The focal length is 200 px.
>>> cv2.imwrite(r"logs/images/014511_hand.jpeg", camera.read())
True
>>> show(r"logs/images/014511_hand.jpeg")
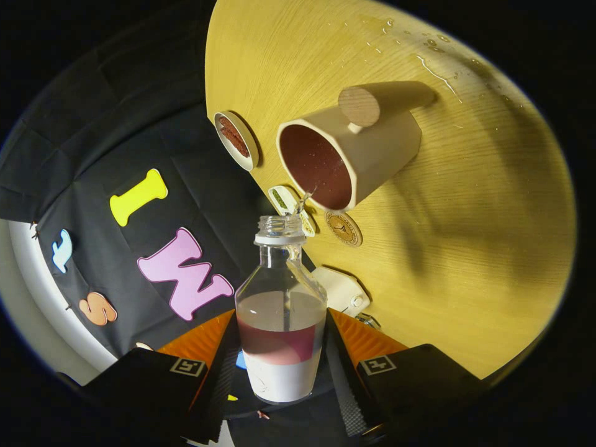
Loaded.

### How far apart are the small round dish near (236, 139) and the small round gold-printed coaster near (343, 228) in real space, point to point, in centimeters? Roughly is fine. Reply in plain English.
I get 40 cm.

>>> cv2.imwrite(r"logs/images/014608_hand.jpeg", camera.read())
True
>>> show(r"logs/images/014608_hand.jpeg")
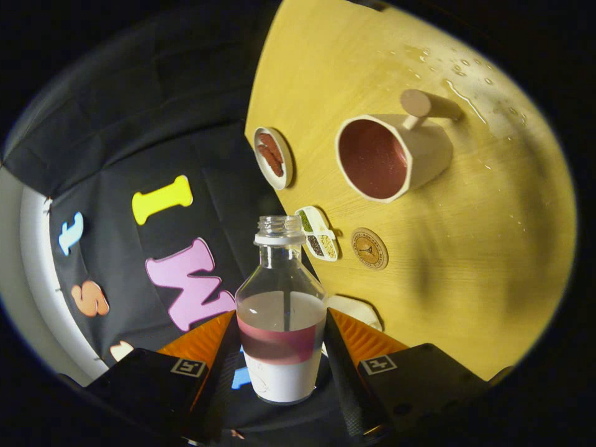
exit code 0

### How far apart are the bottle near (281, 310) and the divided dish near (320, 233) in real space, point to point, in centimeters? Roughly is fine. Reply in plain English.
Looks like 42 cm.

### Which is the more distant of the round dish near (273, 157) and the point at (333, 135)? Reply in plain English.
The more distant is the round dish near (273, 157).

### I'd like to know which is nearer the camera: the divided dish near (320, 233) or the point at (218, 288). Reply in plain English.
The nearer one is the divided dish near (320, 233).

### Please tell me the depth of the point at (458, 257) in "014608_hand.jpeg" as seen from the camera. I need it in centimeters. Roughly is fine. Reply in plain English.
It's 22 cm away.

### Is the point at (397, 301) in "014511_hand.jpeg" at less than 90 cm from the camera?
yes

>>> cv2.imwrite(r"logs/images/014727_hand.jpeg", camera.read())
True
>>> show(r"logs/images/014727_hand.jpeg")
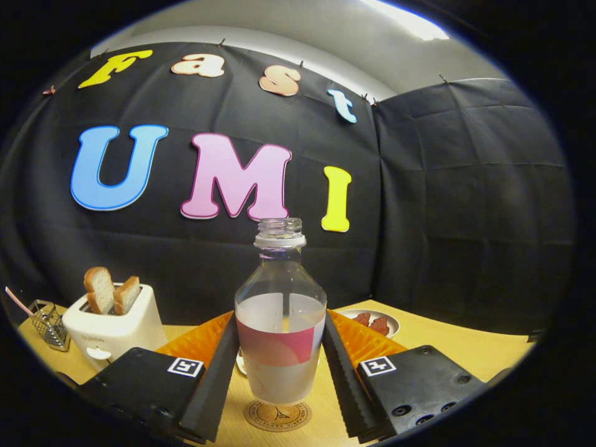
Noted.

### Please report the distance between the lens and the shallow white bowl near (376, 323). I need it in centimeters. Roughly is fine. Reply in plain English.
45 cm.

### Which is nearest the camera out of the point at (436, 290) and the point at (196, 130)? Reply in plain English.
It looks like the point at (196, 130) is nearer.

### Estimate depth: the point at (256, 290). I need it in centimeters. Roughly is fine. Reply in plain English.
11 cm from the camera.

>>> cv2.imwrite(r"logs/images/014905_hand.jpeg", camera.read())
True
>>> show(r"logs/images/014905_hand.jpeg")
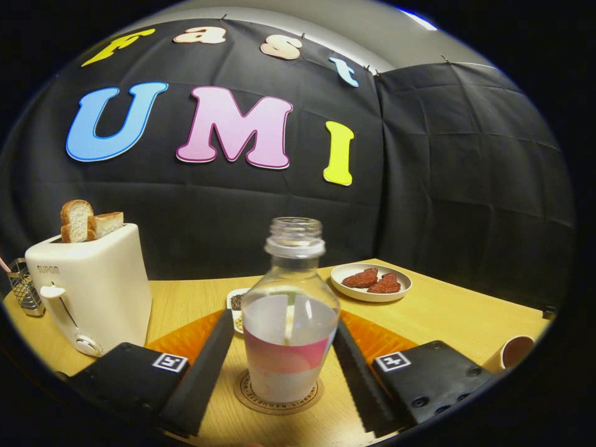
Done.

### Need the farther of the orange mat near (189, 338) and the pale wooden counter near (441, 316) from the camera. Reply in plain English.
That would be the pale wooden counter.

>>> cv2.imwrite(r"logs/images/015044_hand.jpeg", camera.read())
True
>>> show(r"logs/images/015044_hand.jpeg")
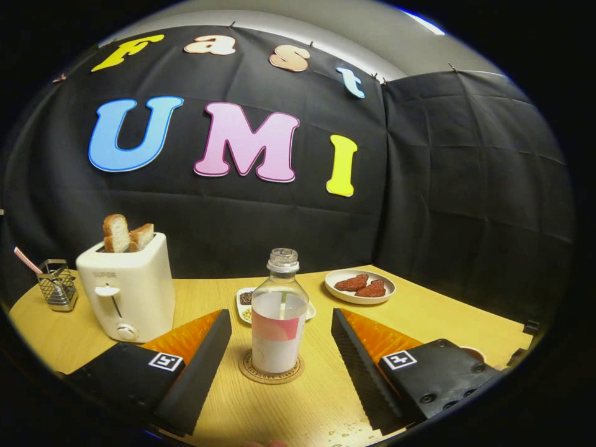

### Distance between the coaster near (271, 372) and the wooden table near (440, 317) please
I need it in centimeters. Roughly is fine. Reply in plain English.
About 42 cm.

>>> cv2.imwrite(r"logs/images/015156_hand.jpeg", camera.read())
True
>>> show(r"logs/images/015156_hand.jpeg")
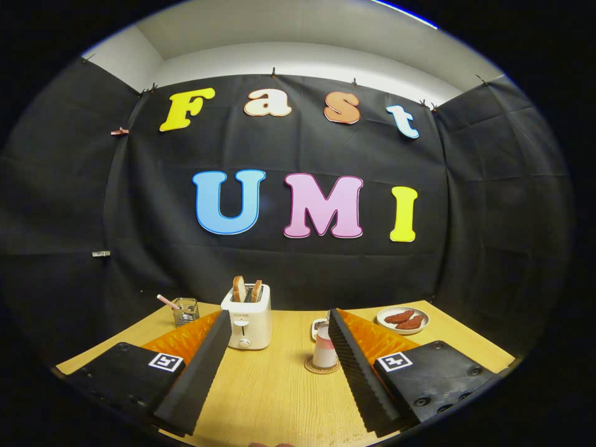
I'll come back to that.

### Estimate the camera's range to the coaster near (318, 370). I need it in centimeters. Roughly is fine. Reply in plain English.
Close to 35 cm.

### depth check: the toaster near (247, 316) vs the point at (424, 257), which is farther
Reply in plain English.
The point at (424, 257) is more distant.

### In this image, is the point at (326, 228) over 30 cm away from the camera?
yes

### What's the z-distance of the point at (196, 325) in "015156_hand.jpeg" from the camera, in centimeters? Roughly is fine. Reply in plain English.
Estimated at 11 cm.

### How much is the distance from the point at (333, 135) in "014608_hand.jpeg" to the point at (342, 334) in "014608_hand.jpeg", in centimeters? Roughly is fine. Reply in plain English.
Close to 37 cm.

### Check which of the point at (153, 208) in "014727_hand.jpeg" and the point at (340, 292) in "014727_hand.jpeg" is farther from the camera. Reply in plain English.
I think the point at (340, 292) in "014727_hand.jpeg".

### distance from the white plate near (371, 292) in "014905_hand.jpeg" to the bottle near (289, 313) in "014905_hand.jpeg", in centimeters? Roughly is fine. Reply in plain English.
Somewhere around 34 cm.

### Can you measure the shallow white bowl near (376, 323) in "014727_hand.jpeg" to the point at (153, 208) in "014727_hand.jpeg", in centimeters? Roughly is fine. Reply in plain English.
About 67 cm apart.

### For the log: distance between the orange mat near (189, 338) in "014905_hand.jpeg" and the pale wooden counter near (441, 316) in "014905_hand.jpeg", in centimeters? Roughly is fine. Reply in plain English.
approx 42 cm

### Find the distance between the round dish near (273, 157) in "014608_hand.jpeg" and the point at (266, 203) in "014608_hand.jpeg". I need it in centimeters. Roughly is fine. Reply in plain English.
26 cm or so.

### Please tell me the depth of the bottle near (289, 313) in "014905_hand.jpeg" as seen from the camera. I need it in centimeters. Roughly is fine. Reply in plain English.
The bottle near (289, 313) in "014905_hand.jpeg" sits about 10 cm away.

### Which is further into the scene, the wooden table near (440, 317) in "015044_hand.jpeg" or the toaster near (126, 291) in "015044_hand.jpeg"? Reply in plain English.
The wooden table is further.

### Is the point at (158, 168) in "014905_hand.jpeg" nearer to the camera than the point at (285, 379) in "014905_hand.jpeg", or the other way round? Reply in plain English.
The point at (285, 379) in "014905_hand.jpeg" is in front.

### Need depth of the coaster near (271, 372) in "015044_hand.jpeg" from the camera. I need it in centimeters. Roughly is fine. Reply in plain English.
That's 18 cm.

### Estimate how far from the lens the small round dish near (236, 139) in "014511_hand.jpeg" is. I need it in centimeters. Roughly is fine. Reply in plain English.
Maybe 51 cm.

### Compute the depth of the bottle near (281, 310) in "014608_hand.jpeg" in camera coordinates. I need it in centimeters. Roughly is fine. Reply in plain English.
Maybe 10 cm.

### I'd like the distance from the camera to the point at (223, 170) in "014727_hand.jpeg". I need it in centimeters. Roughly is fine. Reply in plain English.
The camera is 54 cm from the point at (223, 170) in "014727_hand.jpeg".

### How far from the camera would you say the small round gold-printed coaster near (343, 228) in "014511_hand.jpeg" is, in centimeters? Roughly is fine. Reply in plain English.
The small round gold-printed coaster near (343, 228) in "014511_hand.jpeg" sits about 41 cm away.

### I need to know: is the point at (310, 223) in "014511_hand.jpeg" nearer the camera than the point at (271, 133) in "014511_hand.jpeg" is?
no

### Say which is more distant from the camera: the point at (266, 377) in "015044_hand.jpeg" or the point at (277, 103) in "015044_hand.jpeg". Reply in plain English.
The point at (277, 103) in "015044_hand.jpeg" is further.

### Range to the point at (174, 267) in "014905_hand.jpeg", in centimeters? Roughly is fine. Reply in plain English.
44 cm.

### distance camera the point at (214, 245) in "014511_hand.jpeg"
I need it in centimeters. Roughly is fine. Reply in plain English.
The depth is 70 cm.

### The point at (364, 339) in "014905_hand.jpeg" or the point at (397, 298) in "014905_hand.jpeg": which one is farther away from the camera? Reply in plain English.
The point at (397, 298) in "014905_hand.jpeg" is further away.

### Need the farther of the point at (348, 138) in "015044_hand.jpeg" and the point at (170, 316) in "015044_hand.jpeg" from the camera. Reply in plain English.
I'd go with the point at (348, 138) in "015044_hand.jpeg".

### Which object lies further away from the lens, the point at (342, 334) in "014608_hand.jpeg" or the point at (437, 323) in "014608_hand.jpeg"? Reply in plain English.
The point at (437, 323) in "014608_hand.jpeg" is farther.

